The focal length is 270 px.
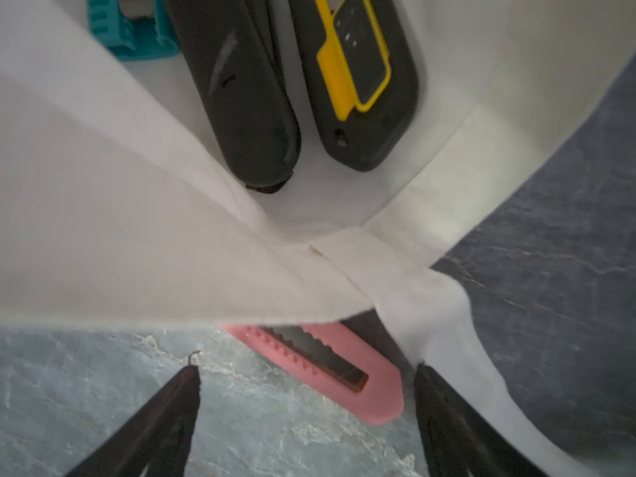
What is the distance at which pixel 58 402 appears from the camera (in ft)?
0.439

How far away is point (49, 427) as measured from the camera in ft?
0.446

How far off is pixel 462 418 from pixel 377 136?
0.260 ft

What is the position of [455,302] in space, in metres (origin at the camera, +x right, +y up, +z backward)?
(0.051, -0.022, -0.104)

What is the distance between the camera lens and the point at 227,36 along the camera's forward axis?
0.288ft

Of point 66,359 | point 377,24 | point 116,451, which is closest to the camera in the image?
point 116,451

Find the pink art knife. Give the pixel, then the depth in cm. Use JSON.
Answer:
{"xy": [338, 376], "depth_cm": 11.2}

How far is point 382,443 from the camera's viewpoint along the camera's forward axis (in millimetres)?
115

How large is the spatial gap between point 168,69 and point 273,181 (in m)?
0.073

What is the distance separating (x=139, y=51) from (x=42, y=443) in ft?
0.635

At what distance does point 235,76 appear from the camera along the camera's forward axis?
0.089 m

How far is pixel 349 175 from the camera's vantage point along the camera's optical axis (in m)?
0.108

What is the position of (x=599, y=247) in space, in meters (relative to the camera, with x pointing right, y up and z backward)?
(0.099, -0.003, -0.101)

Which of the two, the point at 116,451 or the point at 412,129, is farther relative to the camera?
the point at 412,129

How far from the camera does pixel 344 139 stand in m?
0.093

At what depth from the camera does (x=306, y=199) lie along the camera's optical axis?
0.363 feet

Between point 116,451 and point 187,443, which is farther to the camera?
point 187,443

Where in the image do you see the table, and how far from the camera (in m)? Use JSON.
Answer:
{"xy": [44, 392], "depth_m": 0.135}

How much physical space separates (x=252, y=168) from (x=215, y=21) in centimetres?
4.8
